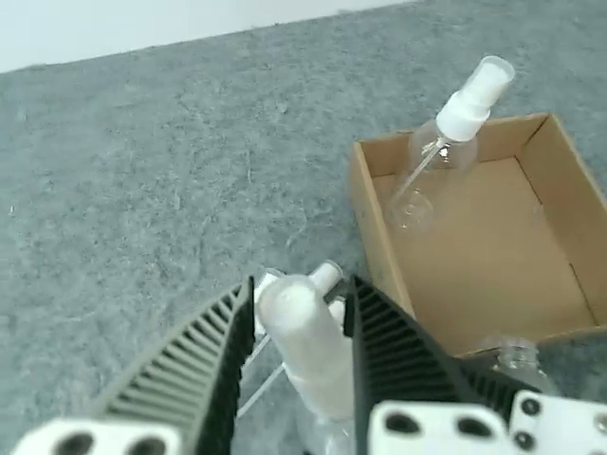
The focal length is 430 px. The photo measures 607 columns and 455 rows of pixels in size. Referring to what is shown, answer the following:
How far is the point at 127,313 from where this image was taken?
12.62 inches

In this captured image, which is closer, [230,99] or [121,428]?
[121,428]

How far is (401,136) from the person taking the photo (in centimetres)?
33.3

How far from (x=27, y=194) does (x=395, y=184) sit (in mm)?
311

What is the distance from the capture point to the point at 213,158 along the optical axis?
38.3cm

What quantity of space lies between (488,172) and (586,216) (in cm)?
8.3

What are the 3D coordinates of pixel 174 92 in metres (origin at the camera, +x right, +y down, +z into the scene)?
(-0.123, -0.134, 0.414)

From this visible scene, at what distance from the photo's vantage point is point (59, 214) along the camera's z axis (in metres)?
0.36

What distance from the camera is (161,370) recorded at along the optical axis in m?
0.09

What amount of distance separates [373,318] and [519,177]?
1.013ft

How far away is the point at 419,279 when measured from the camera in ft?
1.08

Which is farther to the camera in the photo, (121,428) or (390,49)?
(390,49)

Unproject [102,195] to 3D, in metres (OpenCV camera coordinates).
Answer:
(-0.169, -0.030, 0.364)

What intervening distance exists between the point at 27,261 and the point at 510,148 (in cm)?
40.5

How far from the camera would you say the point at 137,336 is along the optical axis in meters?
0.31

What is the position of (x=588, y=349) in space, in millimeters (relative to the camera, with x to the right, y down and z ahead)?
(203, 84, 305)

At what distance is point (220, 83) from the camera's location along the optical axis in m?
0.42

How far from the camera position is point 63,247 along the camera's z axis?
0.34 metres

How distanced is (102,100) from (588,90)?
1.529 feet

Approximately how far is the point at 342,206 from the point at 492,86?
164mm
